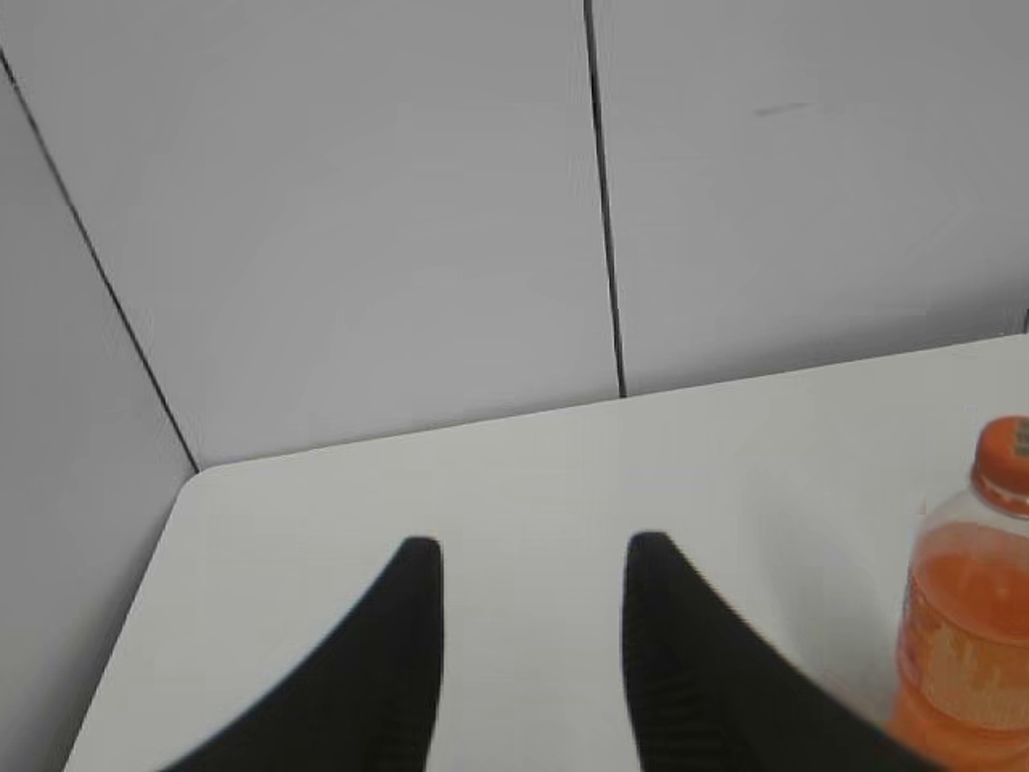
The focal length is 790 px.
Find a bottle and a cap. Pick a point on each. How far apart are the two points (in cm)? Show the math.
Bottle: pixel (967, 611), depth ≈ 29.7 cm
Cap: pixel (1004, 460), depth ≈ 27.6 cm
Offset across the image ≈ 5.9 cm
Depth offset = 29.7 − 27.6 = 2.1 cm
Distance = √(offset across the image² + depth offset²) = √(5.9² + 2.1²) = 6.3 cm
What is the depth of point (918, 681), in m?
0.330
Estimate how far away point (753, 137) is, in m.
0.610
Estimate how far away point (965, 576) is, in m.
0.298
